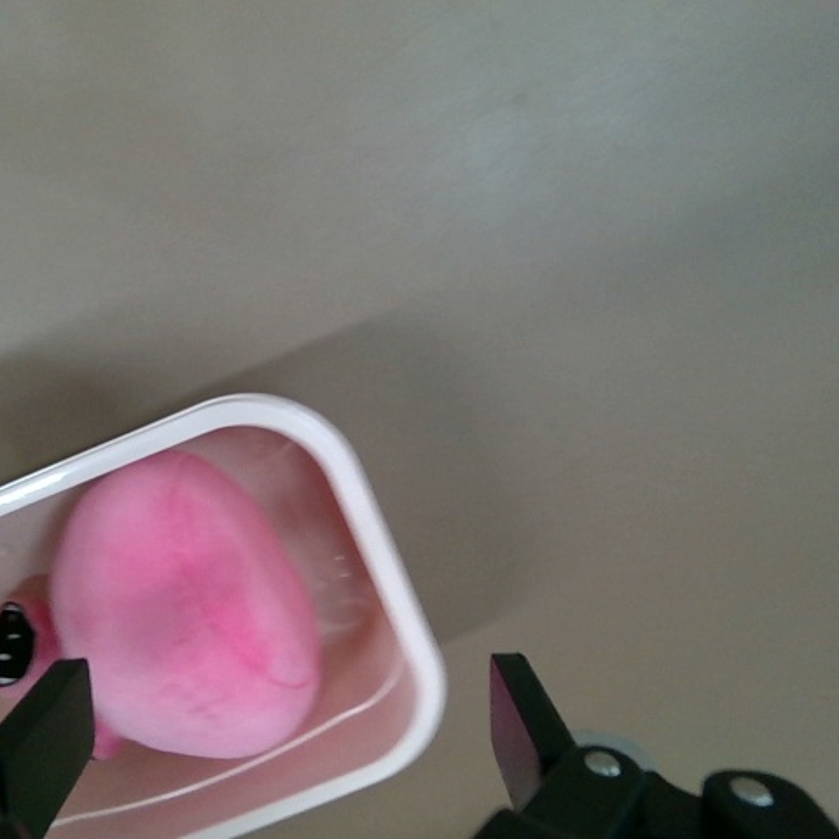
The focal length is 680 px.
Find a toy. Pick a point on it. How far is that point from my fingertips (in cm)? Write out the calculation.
Where the fingertips would meet: pixel (293, 668), depth ≈ 16.4 cm
Toy: pixel (177, 589), depth ≈ 35.4 cm
Forward = object depth - fingertip depth = 35.4 - 16.4 = 19.0 cm
Right of the fingertips ≈ -7.3 cm
Down from the fingertips ≈ 2.8 cm
Straight-line distance = sqrt(forward^2 + right^2 + down^2) = sqrt(19.0^2 + (-7.3)^2 + 2.8^2) = 20.5 cm
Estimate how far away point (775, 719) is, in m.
0.549
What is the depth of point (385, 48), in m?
0.422
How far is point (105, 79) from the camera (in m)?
0.420
